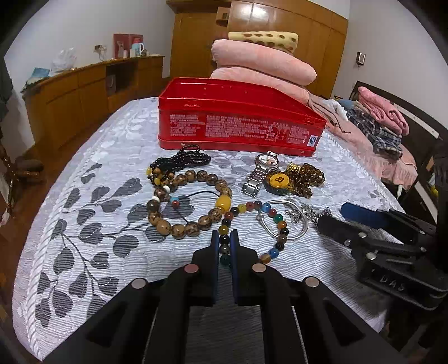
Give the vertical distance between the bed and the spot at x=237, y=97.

roughly 0.027 metres

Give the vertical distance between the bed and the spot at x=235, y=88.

roughly 0.049 metres

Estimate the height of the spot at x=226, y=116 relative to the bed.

roughly 0.047 metres

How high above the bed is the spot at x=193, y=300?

roughly 0.034 metres

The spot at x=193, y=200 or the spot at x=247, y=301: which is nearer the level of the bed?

the spot at x=193, y=200

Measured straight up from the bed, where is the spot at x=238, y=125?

roughly 0.037 metres

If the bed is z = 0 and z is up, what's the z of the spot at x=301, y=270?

roughly 0.000 metres

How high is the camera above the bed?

roughly 0.113 metres

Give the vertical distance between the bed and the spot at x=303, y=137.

roughly 0.032 metres

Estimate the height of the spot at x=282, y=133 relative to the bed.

roughly 0.032 metres

